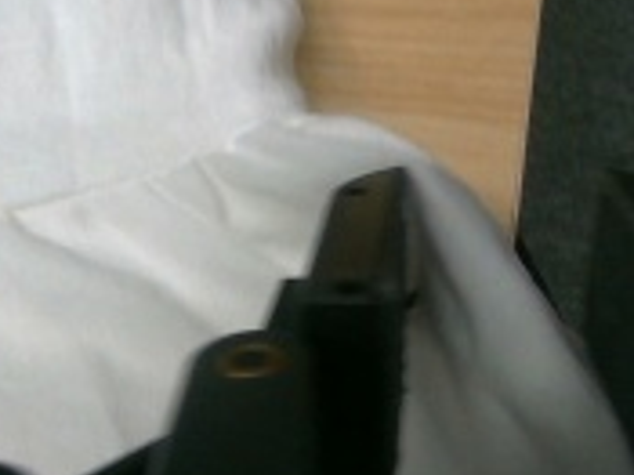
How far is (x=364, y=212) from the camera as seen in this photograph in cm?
9.3

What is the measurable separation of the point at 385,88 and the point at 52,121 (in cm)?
6.4

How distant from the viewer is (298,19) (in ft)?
0.545

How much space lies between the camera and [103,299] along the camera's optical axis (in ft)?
0.457

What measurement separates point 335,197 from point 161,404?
38 mm

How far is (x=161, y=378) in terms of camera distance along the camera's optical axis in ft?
0.384

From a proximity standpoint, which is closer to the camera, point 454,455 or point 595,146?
point 454,455

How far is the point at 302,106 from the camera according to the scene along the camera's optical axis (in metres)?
0.156

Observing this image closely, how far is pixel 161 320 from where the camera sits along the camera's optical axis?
4.99 inches

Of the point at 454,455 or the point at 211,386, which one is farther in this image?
the point at 454,455

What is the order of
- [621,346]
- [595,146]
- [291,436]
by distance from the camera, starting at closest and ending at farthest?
1. [291,436]
2. [621,346]
3. [595,146]

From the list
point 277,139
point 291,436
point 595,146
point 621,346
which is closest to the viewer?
point 291,436

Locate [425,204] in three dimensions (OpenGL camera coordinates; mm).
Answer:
(17, 5, -122)

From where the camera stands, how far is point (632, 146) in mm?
847

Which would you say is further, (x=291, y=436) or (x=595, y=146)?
(x=595, y=146)

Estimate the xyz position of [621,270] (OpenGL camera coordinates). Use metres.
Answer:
(0.034, -0.004, -0.086)

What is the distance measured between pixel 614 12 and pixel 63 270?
0.937 m

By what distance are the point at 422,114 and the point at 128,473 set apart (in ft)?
0.329

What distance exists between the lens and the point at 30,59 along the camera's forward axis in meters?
0.166

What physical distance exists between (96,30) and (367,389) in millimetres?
118

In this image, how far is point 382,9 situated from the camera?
0.166m

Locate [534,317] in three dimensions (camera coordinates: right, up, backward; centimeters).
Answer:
(2.9, -1.1, -10.4)

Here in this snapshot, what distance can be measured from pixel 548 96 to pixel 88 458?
863 millimetres
